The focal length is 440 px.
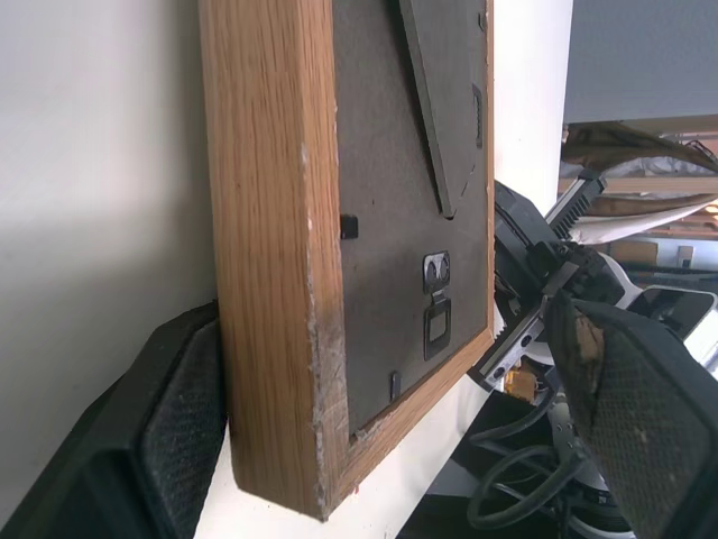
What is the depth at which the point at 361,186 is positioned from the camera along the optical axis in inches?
3.62

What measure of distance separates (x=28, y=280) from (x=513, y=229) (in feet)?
0.610

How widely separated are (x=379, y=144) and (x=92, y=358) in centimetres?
7.0

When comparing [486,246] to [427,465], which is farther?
[427,465]

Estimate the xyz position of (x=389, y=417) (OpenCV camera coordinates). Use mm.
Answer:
(8, 34, 106)

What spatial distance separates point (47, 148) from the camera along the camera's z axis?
0.224 feet

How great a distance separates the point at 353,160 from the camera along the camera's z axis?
0.291 ft

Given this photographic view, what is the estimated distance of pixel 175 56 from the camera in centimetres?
8.5

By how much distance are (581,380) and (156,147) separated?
0.092m

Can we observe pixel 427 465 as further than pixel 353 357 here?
Yes

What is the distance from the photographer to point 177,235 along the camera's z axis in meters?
0.089

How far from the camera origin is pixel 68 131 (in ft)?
0.232

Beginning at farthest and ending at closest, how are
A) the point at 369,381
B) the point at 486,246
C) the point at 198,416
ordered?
the point at 486,246 → the point at 369,381 → the point at 198,416

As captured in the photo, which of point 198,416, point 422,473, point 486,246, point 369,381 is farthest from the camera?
point 422,473

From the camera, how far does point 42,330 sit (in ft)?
0.230

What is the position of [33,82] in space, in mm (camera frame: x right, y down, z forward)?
(-48, -28, 66)

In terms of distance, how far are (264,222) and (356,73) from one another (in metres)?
0.038

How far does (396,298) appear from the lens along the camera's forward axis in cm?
11.0

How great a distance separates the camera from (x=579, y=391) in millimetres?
86

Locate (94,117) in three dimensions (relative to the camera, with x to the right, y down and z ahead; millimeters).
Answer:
(-43, -26, 74)

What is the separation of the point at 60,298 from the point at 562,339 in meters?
0.093

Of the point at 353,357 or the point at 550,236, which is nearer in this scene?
the point at 353,357
